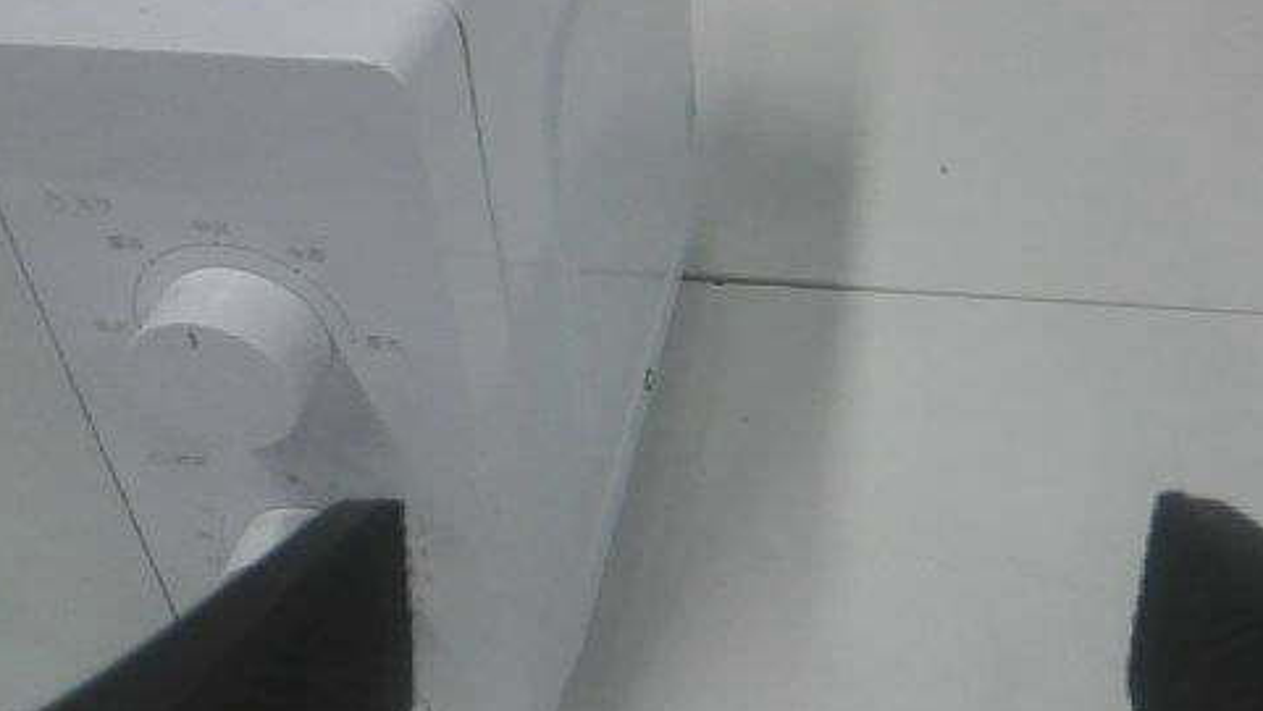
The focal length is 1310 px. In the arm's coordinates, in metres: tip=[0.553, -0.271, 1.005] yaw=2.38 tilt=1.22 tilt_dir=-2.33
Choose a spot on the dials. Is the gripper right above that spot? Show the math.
Dials: at (232, 352)
Spot straight below the gripper: below the picture
Error right in the picture ≈ -0.105 m
Error up in the picture ≈ 0.119 m
Picture right, in the arm's axes = (cos(yaw), sin(yaw)) = (cos(2.38), sin(2.38)) = (-0.724, 0.690)
Picture up, in the arm's axes = (-sin(yaw), cos(yaw)) = (-0.690, -0.724)
Move = error right × picture right + error up × picture up = -0.105 × (-0.724, 0.690) + 0.119 × (-0.690, -0.724) = (-0.006, -0.159) m
Goal = tip + move = (0.553, -0.271) + (-0.006, -0.159) = (0.547, -0.430) m
Distance to move = √((-0.006)² + (-0.159)²) = 0.159 m
Lined up (within 0.02 m)? 0.159 ≥ 0.02, so no
